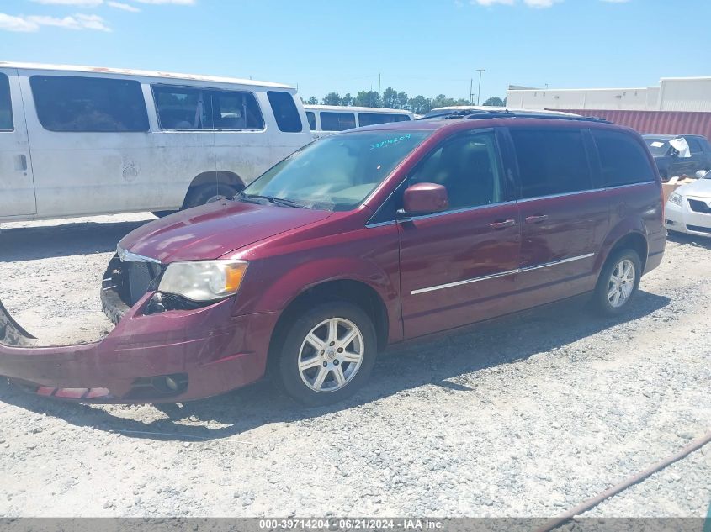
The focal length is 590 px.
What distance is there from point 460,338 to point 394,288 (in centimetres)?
144

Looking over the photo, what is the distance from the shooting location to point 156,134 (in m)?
8.06

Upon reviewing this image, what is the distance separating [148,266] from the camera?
141 inches

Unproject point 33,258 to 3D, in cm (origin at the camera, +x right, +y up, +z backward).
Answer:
(-404, 9, -745)

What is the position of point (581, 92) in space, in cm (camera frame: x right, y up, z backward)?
(1549, 1192, -4069)

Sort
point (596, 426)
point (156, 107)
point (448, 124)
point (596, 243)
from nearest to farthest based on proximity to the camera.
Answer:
point (596, 426) < point (448, 124) < point (596, 243) < point (156, 107)

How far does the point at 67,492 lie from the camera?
289cm

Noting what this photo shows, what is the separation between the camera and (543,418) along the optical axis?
3.69 m

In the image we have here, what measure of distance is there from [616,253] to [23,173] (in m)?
6.78

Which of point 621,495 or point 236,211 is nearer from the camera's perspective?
point 621,495

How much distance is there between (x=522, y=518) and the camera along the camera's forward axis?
276 cm

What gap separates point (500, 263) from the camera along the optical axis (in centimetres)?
441

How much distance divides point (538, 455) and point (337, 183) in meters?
2.22

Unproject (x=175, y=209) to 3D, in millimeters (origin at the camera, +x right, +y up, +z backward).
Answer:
(-2765, 866, -9133)

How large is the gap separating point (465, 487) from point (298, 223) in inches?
69.6

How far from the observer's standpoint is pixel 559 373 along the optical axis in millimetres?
4383

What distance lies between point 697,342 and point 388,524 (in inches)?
145

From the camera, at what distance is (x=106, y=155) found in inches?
305

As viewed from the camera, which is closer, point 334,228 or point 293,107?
point 334,228

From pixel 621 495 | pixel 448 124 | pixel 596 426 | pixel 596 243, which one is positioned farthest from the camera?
pixel 596 243

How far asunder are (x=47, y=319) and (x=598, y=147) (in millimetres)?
5050

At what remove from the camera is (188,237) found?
3.64 m

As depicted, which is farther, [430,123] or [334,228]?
[430,123]
